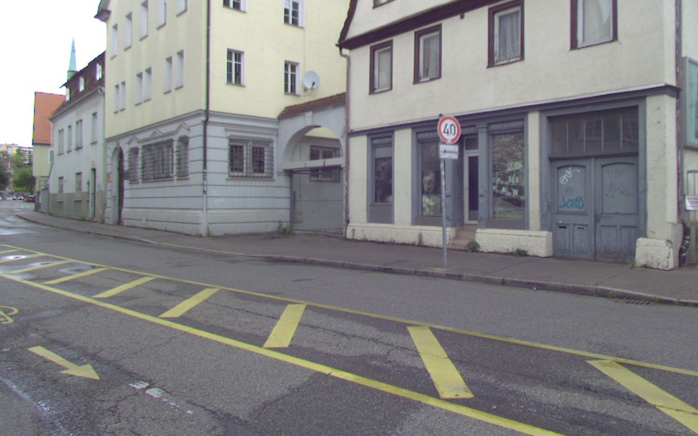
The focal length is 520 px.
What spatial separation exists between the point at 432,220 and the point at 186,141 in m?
10.8

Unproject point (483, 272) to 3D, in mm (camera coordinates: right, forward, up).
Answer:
(2727, 10357, -1056)

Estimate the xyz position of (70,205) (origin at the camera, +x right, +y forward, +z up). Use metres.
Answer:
(-18.11, 34.63, 0.85)

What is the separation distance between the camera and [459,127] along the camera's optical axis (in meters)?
11.0

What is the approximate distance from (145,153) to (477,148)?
15.9 metres

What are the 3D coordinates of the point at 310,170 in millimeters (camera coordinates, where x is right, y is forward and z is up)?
(-1469, 20179, 1811)

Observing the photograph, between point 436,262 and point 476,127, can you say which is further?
point 476,127

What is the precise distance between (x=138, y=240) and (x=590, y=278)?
15.4m

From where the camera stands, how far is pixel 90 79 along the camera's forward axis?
112ft

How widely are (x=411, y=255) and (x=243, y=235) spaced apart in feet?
29.5

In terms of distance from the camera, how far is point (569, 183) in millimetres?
11968

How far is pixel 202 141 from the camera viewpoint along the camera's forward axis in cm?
1918

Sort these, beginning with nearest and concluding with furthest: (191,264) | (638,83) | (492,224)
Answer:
(638,83) < (191,264) < (492,224)

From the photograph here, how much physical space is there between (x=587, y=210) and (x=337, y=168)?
9.48 m

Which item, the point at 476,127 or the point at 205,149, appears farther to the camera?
the point at 205,149

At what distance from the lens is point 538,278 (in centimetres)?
948

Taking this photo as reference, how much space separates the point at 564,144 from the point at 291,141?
11083 mm

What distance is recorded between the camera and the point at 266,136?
2084cm

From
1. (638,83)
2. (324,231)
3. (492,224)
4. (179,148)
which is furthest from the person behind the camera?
(324,231)

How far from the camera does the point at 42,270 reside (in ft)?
36.7

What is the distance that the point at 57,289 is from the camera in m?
8.79

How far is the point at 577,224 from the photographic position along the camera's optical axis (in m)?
11.8
